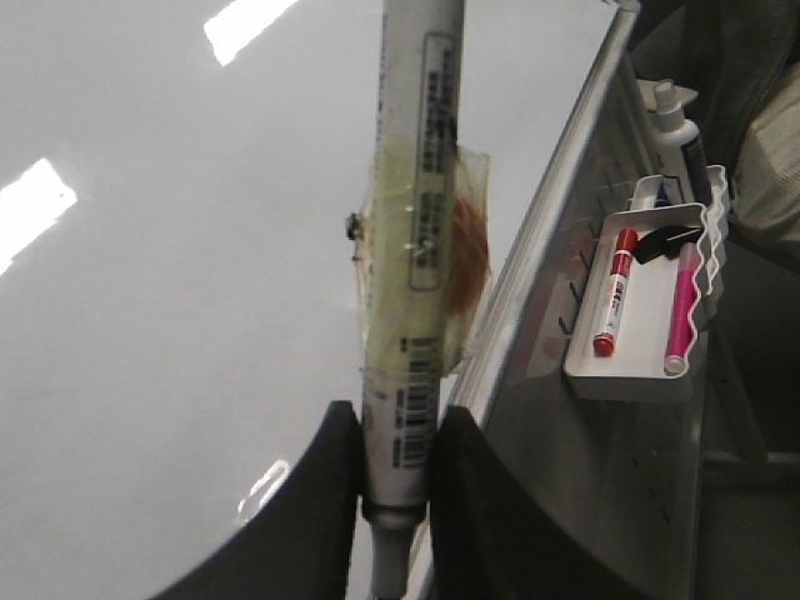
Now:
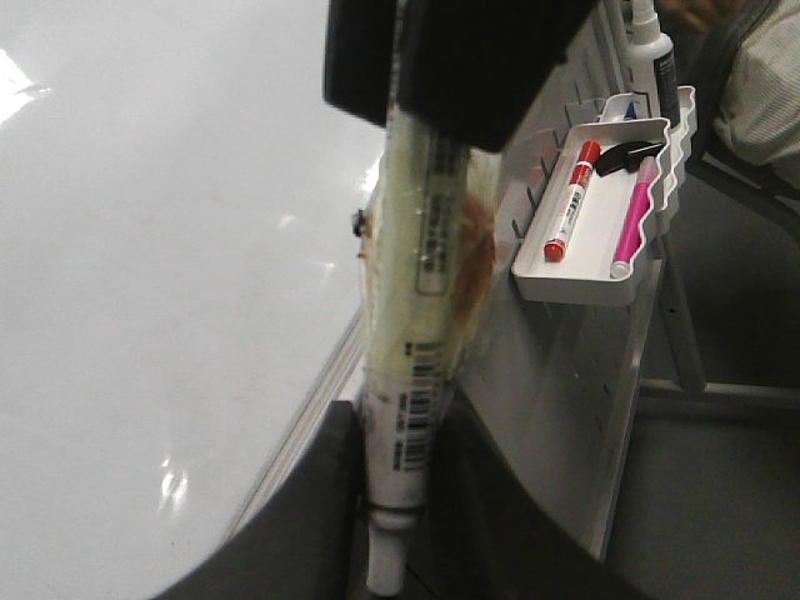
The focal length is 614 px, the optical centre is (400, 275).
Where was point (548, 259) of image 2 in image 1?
[598, 354]
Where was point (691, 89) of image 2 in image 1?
[721, 168]
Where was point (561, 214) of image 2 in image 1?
[606, 306]
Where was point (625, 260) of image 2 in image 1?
[679, 354]
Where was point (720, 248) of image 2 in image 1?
[765, 308]
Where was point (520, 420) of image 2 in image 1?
[587, 526]
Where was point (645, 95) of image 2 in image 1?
[676, 179]
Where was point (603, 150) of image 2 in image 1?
[640, 237]
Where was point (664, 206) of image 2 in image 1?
[709, 291]
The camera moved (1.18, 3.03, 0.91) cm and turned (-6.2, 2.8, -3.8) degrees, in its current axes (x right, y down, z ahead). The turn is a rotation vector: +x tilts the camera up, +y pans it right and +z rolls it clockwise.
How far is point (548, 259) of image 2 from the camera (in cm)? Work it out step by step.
Match in image 1: (598, 354)
Lens distortion: small
Without the rotation = (598, 354) rotated by (6.2, -2.8, 3.8) degrees = (560, 298)
Disparity in y = 298 - 259 = 39 px
Pixels from centre = 298 - 275 = 23 px
Depth = (focal length * move down - pixels from centre * move ahead) / disparity = (614 * 3.03 - 23 * 0.91) / 39 = (1860.42 - 20.93) / 39 = 1839.49 / 39 = 47.2 cm
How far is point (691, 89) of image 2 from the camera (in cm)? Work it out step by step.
Match in image 1: (721, 168)
Lens distortion: small
Without the rotation = (721, 168) rotated by (6.2, -2.8, 3.8) degrees = (699, 122)
Disparity in y = 122 - 89 = 33 px
Pixels from centre = 122 - 275 = -153 px
Depth = (focal length * move down - pixels from centre * move ahead) / disparity = (614 * 3.03 - (-153) * 0.91) / 33 = (1860.42 - (-139.23)) / 33 = 1999.65 / 33 = 60.6 cm
